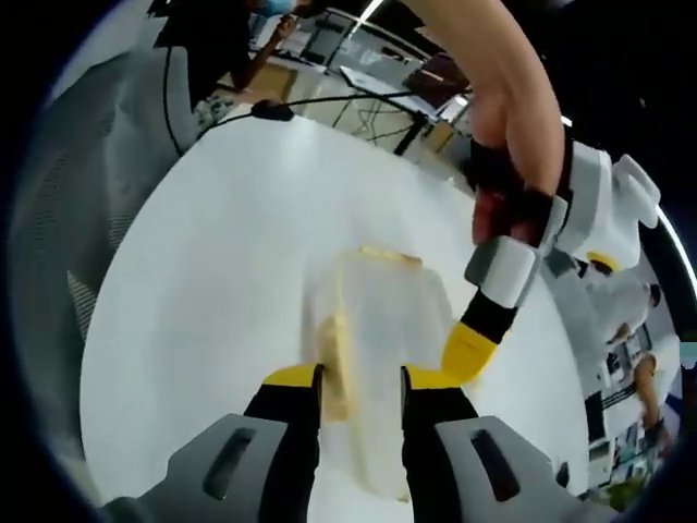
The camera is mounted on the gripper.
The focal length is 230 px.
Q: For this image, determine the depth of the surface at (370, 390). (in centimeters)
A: Estimated at 18cm.
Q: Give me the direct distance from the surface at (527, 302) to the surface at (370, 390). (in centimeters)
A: About 53cm, straight-line.
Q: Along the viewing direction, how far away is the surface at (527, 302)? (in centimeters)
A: Maybe 49cm.
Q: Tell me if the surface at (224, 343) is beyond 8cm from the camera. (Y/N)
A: Y
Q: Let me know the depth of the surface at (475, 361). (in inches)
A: About 4in from the camera.
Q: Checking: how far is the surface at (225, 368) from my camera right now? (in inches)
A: Its depth is about 5in.
